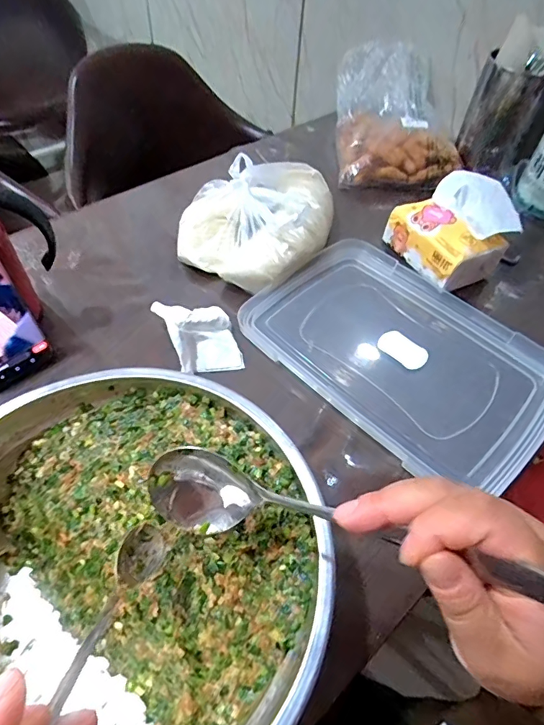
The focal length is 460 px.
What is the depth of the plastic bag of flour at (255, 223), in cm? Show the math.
Edge pixels: (179, 223), (332, 223)
Physical size ≈ 19.1 cm
Apparent size = 332 − 179 = 153 px
Distance from the camera = focal length × physical size / apparent size = 460 × 19.1 / 153 = 57.4 cm
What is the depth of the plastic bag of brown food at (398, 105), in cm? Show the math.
Edge pixels: (398, 41), (398, 188)
Physical size ≈ 23.3 cm
Apparent size = 188 − 41 = 147 px
Distance from the camera = focal length × physical size / apparent size = 460 × 23.3 / 147 = 72.9 cm
